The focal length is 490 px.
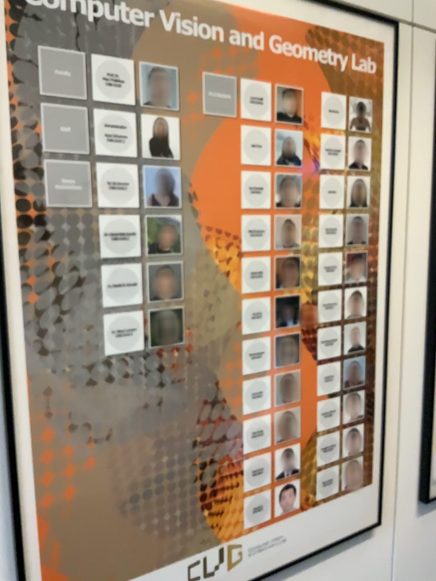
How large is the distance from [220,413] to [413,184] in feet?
2.56

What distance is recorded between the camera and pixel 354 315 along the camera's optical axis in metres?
1.21

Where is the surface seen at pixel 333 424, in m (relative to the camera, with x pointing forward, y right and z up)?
(1.21, 0.29, -0.35)

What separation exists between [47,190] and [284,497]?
0.85 meters

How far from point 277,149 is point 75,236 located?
18.3 inches

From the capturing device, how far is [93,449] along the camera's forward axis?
0.89 metres

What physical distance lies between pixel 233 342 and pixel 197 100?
49 centimetres

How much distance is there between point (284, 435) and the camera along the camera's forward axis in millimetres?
1128

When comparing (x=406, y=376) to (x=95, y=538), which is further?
(x=406, y=376)

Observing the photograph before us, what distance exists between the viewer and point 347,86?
1.12 metres

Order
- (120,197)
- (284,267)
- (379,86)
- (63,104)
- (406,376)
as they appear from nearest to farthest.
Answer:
(63,104), (120,197), (284,267), (379,86), (406,376)

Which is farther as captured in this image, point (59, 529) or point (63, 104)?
point (59, 529)

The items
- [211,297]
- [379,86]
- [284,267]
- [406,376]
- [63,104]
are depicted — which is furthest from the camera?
[406,376]

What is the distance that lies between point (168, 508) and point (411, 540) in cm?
88

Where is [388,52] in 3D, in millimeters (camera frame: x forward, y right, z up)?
(1181, 412, 558)

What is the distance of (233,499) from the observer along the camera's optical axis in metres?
1.07

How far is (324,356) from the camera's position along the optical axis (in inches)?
46.1

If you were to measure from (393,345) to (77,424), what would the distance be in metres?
0.86

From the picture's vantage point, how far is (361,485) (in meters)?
1.29

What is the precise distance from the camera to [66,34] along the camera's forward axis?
0.80 metres

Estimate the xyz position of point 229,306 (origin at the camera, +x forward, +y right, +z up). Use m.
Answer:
(1.01, 0.03, -0.05)

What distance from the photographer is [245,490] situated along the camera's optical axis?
1.09m
